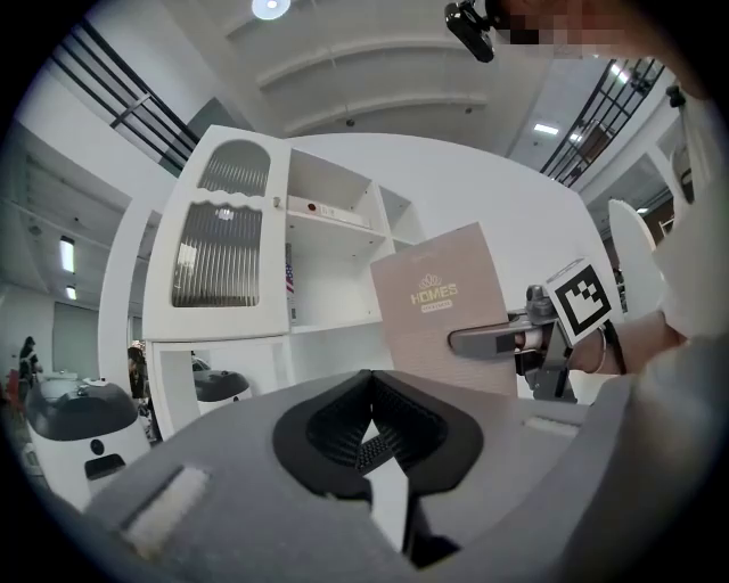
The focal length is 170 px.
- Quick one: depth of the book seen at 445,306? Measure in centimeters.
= 21.5
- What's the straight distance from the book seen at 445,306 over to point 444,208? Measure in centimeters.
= 110.6
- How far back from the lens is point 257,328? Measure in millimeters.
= 307
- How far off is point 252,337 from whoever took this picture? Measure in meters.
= 0.301
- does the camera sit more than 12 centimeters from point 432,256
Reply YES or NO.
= YES
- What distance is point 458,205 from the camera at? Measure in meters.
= 1.049
